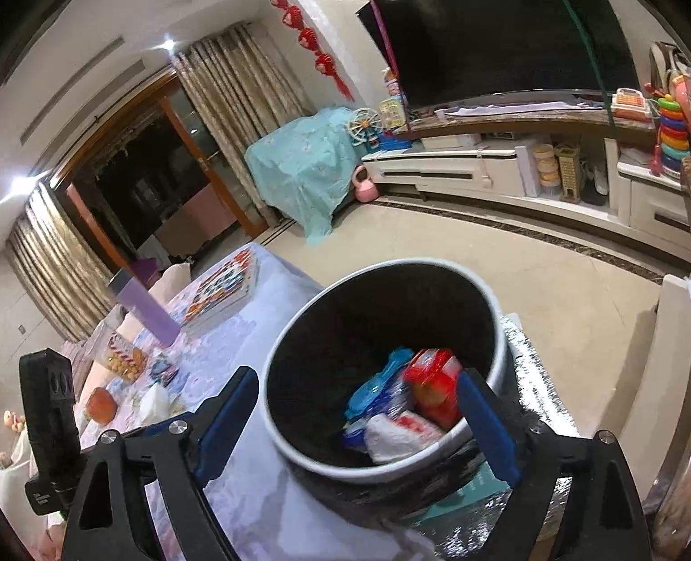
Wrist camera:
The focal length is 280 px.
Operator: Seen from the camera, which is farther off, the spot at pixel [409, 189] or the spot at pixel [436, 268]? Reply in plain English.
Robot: The farther one is the spot at pixel [409, 189].
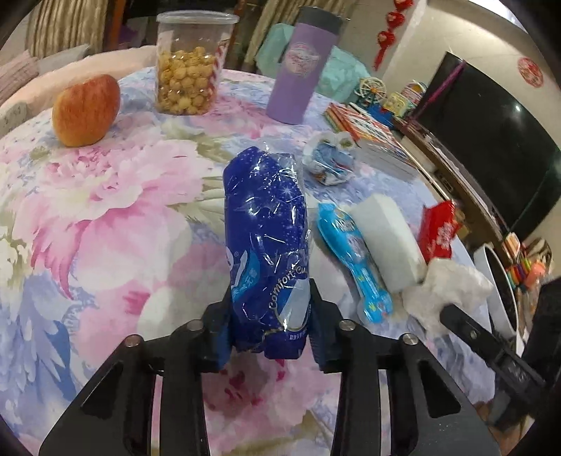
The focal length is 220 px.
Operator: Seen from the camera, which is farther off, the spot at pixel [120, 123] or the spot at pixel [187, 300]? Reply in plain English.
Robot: The farther one is the spot at pixel [120, 123].
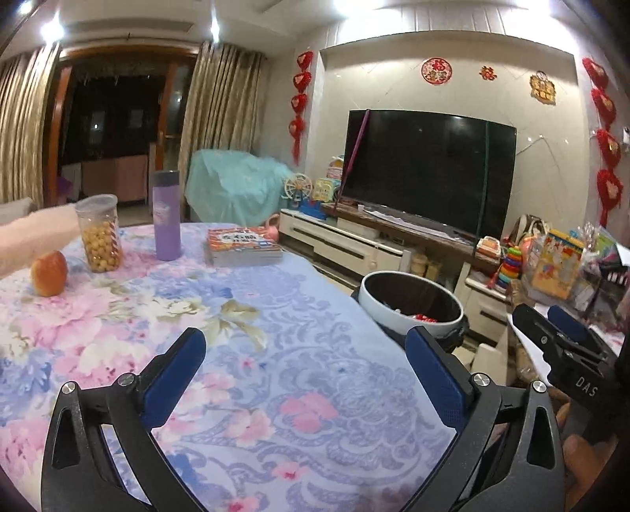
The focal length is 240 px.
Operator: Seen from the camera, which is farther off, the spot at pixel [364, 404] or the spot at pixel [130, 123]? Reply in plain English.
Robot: The farther one is the spot at pixel [130, 123].
